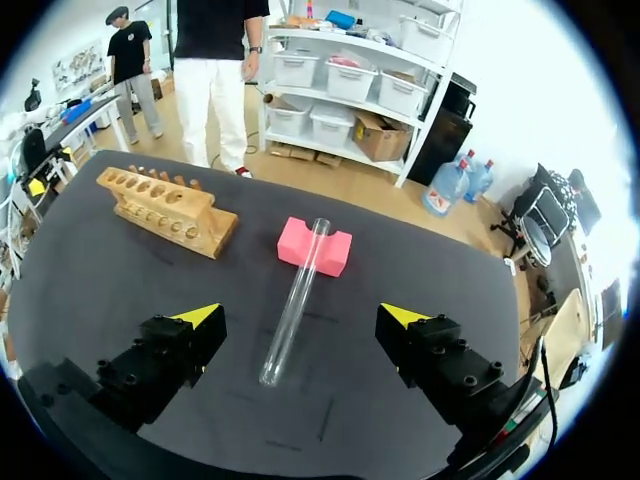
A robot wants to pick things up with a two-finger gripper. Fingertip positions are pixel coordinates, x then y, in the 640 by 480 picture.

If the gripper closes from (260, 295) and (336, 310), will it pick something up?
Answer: No

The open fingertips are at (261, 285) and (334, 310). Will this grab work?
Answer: No

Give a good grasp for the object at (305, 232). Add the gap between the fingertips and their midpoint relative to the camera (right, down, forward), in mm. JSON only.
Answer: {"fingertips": [[272, 253], [342, 277]], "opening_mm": 90, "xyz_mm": [1, 40, 253]}

